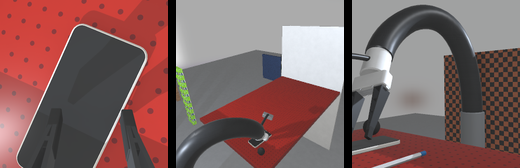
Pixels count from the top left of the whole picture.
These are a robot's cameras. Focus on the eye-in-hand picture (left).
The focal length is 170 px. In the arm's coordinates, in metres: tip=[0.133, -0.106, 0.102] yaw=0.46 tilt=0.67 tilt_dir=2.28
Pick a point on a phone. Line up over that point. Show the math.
Phone: pixel (86, 96)
Spot straight below the gripper: (92, 113)
Offset right in the image ≈ -0.006 m
Offset up in the image ≈ 0.014 m
Image right, in the arm's axes = (cos(yaw), sin(yaw)) = (cos(0.46), sin(0.46)) = (0.896, 0.444)
Image up, in the arm's axes = (-sin(yaw), cos(yaw)) = (-0.444, 0.896)
Move = offset right × image right + offset up × image up = -0.006 × (0.896, 0.444) + 0.014 × (-0.444, 0.896) = (-0.012, 0.010) m
New position = tip + move = (0.133, -0.106) + (-0.012, 0.010) = (0.121, -0.096) m
Distance to move = √((-0.012)² + 0.010²) = 0.016 m
Lined up before the move (within 0.02 m)? 0.016 < 0.02, so yes
